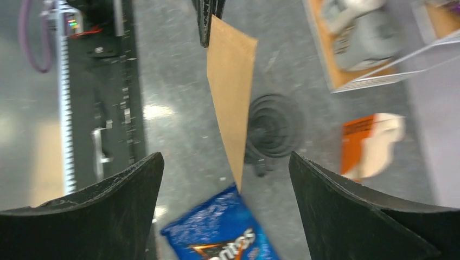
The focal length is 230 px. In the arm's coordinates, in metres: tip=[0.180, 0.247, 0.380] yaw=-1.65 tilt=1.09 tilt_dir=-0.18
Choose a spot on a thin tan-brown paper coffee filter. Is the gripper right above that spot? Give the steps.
Thin tan-brown paper coffee filter: at (232, 45)
Where the gripper would land: (194, 171)
Error right in the image: about 0.003 m
Error up in the image: about 0.069 m
Image right, in the arm's axes = (cos(yaw), sin(yaw)) = (cos(-1.65), sin(-1.65)) = (-0.079, -0.997)
Image up, in the arm's axes = (-sin(yaw), cos(yaw)) = (0.997, -0.079)
Move = error right * image right + error up * image up = 0.003 * (-0.079, -0.997) + 0.069 * (0.997, -0.079) = (0.069, -0.008) m
Goal = tip + move = (0.180, 0.247) + (0.069, -0.008) = (0.249, 0.239) m
Length of the move = sqrt(0.069^2 + (-0.008)^2) = 0.069 m
Lined up (within 0.02 m)? 0.069 >= 0.02, so no
